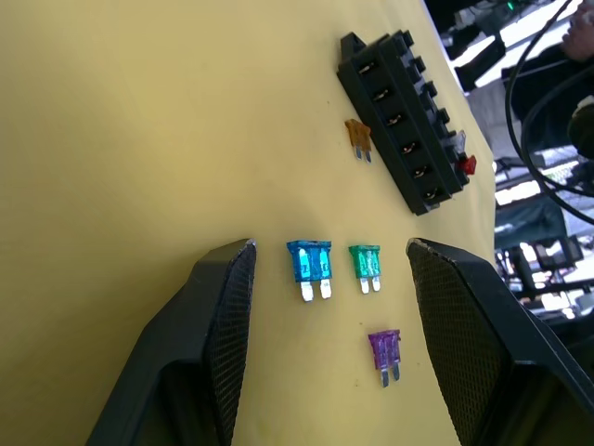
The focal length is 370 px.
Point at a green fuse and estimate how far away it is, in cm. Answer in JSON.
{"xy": [365, 264], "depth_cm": 13.8}
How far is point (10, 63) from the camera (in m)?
0.065
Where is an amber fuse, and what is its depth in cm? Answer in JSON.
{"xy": [357, 137], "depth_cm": 17.4}
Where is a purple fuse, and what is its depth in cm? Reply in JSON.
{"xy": [384, 349], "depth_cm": 13.0}
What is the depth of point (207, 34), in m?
0.110
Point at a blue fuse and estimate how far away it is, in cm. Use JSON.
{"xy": [309, 264], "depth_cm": 11.3}
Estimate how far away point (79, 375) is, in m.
0.061
